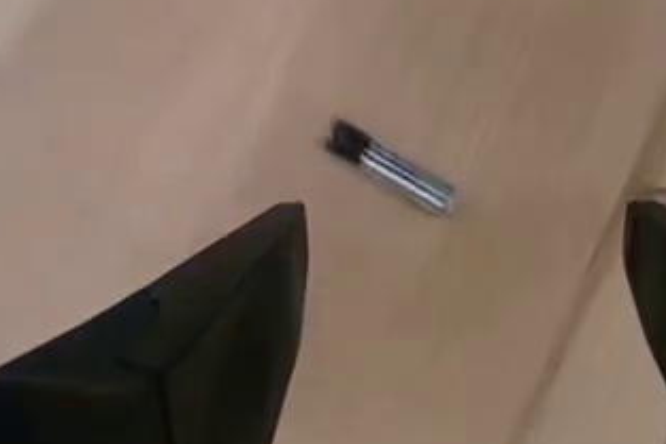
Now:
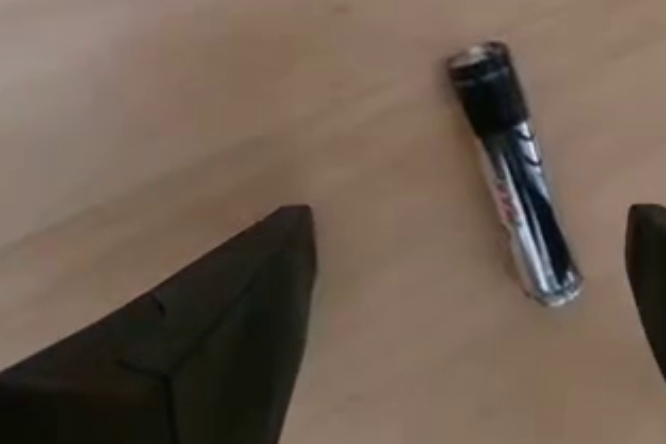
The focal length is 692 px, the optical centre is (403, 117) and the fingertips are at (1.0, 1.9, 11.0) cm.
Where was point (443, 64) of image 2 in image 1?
[318, 141]
